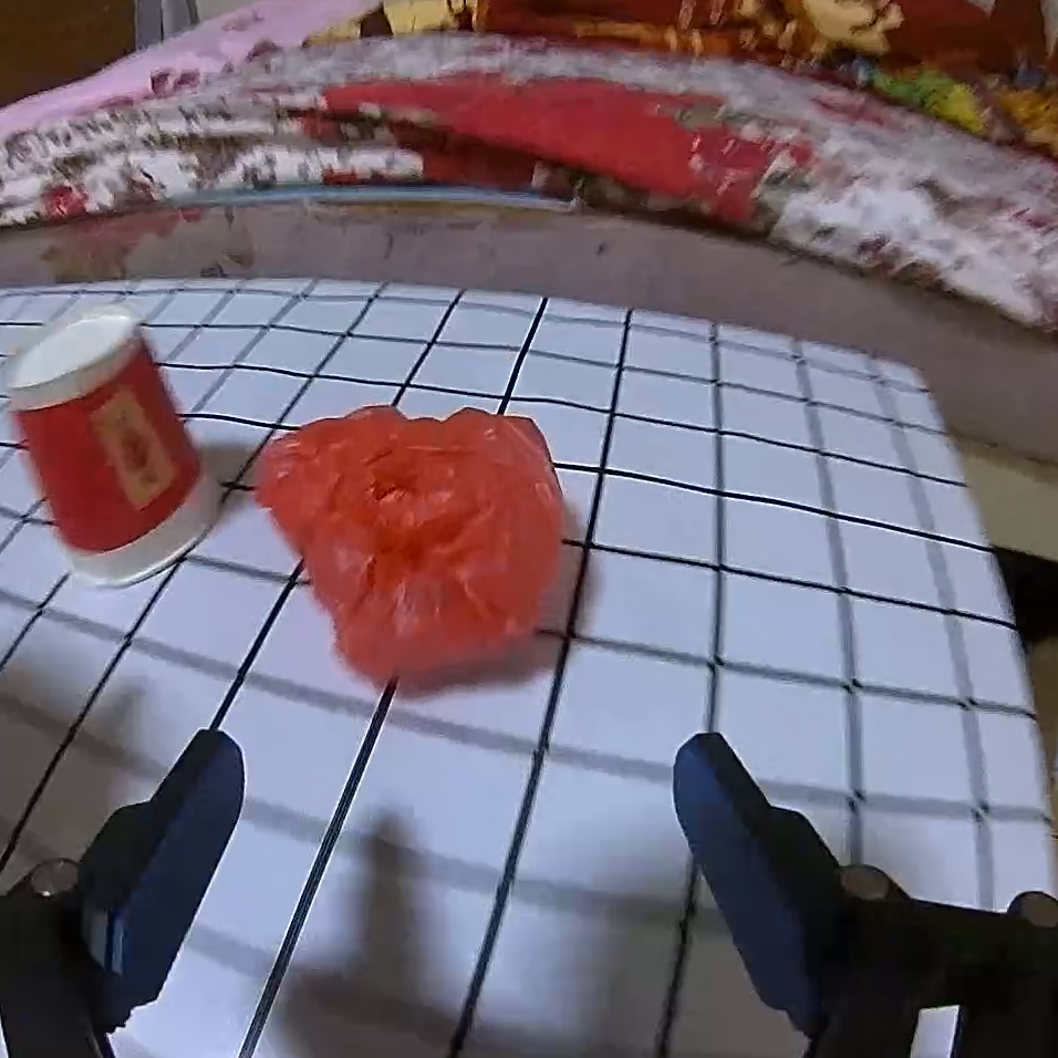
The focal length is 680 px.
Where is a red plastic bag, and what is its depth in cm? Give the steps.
Position in the image: (422, 529)
Endpoints: (380, 408), (465, 662)
Size in pixels = √((465 - 380)² + (662 - 408)²) = 268 px
Real size ≈ 7.5 cm
Depth = focal length × real size / size in pixels = 680 × 7.5 / 268 = 19.0 cm
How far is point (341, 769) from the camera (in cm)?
17.4
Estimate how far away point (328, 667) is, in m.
0.197
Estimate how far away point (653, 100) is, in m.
0.406
